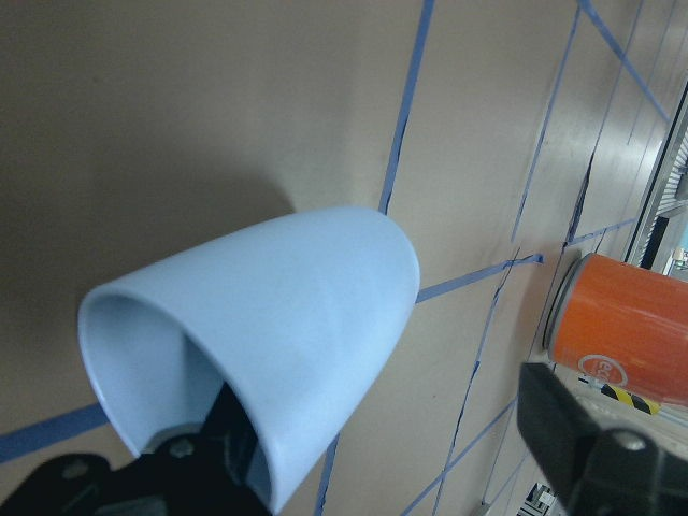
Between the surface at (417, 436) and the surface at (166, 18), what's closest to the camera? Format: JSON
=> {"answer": "surface at (166, 18)"}
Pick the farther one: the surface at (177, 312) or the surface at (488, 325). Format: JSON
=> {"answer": "surface at (488, 325)"}
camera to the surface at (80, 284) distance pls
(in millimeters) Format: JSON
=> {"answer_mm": 149}
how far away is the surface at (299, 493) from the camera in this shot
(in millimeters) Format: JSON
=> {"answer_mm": 298}
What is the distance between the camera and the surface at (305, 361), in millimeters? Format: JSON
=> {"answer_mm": 125}
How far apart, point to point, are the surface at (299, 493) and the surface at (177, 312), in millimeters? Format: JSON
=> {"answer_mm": 227}
